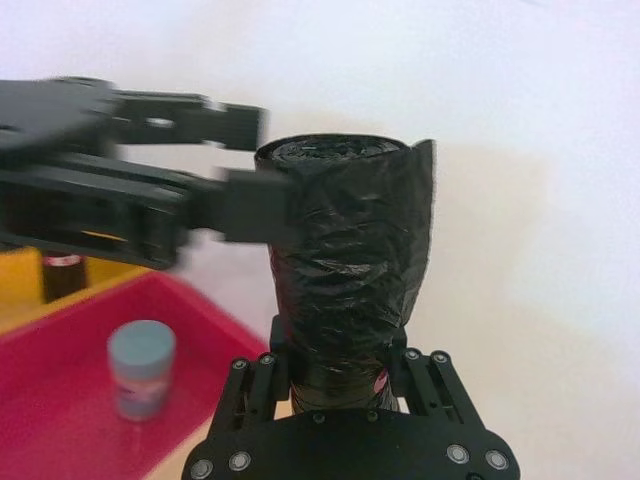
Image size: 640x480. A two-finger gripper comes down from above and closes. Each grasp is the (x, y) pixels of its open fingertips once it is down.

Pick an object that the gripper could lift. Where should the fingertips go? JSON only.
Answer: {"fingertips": [[97, 372], [186, 359]]}

